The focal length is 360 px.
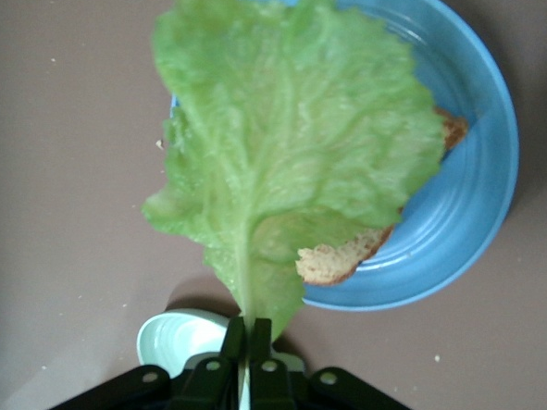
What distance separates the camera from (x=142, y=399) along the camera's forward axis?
0.101 meters

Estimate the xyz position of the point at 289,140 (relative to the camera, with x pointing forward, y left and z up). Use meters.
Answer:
(0.140, -0.006, 0.025)

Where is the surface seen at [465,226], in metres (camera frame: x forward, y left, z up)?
(0.197, -0.106, -0.012)

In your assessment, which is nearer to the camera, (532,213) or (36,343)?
(532,213)

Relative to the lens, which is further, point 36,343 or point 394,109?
point 36,343

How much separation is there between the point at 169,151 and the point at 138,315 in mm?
343

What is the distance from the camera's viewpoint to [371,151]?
14.1cm

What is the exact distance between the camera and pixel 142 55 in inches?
10.33

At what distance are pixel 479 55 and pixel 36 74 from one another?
13.74 inches

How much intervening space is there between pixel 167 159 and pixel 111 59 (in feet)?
0.581

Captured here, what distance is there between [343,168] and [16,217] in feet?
1.562

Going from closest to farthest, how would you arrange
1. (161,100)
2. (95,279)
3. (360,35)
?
(360,35) → (161,100) → (95,279)

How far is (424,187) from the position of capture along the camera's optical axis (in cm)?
20.7

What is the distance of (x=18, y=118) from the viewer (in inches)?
14.26

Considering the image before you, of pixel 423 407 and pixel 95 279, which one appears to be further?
pixel 95 279

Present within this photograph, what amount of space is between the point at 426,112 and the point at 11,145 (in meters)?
0.427

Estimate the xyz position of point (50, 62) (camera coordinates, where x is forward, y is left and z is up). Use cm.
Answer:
(30.7, 19.1, 12.2)

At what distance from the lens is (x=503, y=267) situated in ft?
0.705

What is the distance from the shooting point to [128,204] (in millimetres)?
345

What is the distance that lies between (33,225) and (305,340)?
36.5 cm

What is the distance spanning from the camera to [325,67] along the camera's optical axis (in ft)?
0.447

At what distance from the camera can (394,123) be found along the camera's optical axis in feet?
0.454

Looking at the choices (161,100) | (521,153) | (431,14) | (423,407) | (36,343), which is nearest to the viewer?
(431,14)
